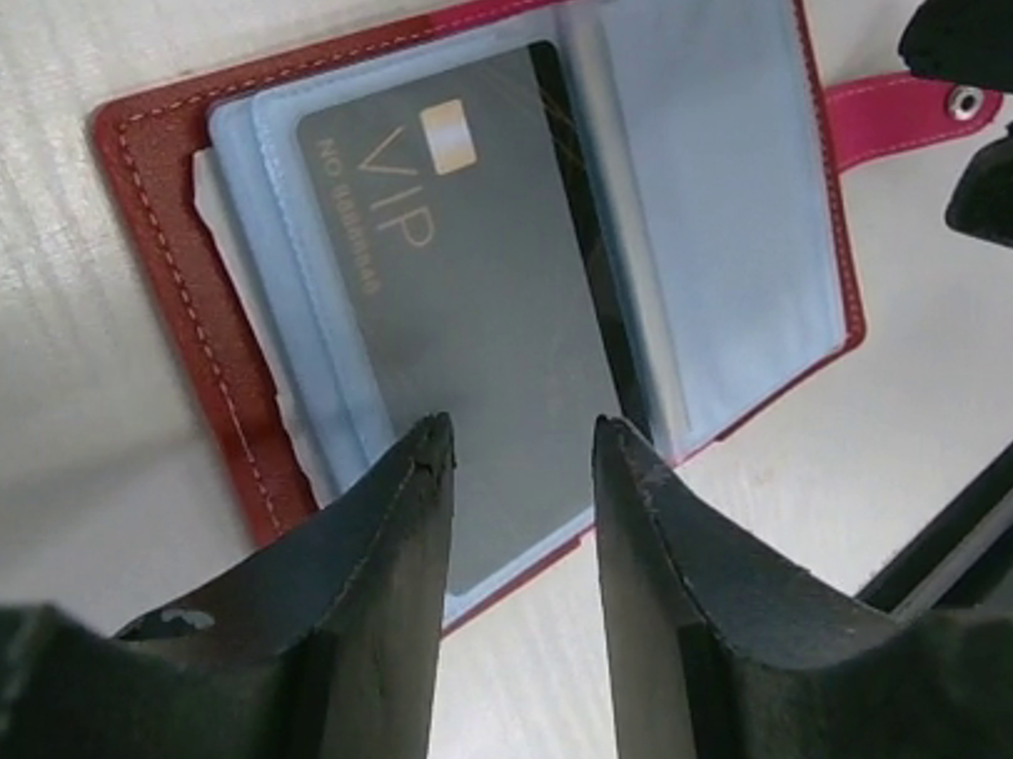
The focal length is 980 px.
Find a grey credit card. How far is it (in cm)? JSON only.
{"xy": [442, 173], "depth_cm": 16.2}
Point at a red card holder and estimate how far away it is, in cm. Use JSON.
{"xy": [150, 133], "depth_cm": 13.8}
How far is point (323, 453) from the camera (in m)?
0.155
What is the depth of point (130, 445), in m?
0.142
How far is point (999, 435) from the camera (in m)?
0.318
